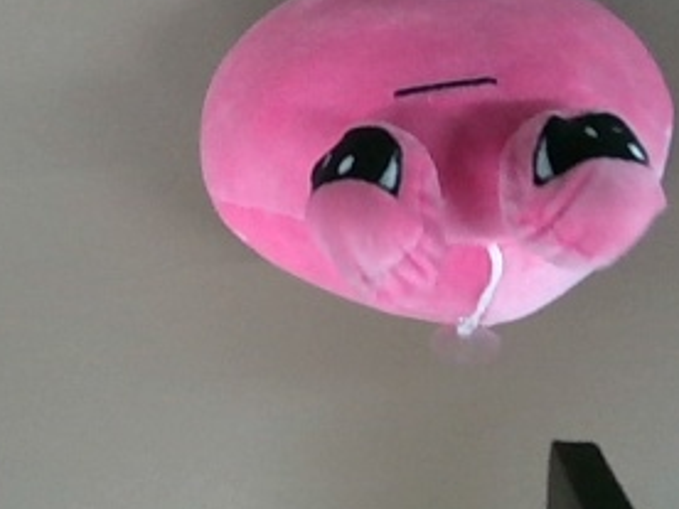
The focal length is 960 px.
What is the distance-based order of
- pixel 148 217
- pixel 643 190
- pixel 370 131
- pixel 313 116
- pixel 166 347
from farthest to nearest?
1. pixel 166 347
2. pixel 148 217
3. pixel 313 116
4. pixel 370 131
5. pixel 643 190

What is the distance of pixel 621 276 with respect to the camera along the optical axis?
519mm

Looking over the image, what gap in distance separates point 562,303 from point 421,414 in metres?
0.104

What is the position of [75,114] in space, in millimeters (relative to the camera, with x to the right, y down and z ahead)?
(-130, -69, 461)

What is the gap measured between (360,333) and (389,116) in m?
0.224

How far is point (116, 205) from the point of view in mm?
487

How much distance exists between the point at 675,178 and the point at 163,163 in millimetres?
261

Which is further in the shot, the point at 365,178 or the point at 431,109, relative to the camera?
the point at 431,109

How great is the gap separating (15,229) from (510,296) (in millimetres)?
268

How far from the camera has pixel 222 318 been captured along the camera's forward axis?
1.719 feet

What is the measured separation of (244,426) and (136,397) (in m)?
0.064

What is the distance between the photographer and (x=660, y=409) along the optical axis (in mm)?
566

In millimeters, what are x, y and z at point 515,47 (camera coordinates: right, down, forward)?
(62, -73, 330)

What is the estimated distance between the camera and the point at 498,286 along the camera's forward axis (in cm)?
35.1

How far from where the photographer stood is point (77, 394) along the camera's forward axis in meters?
0.547

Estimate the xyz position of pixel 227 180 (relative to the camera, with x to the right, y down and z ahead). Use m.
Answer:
(-0.044, -0.029, 0.375)

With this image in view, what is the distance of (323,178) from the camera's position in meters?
0.297

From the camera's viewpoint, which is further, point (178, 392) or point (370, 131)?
point (178, 392)

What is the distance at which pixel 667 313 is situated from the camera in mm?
532

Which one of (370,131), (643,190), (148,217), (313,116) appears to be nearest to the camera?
(643,190)

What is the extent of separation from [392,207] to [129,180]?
23.8cm

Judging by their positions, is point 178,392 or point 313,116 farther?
point 178,392

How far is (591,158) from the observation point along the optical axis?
28.1cm
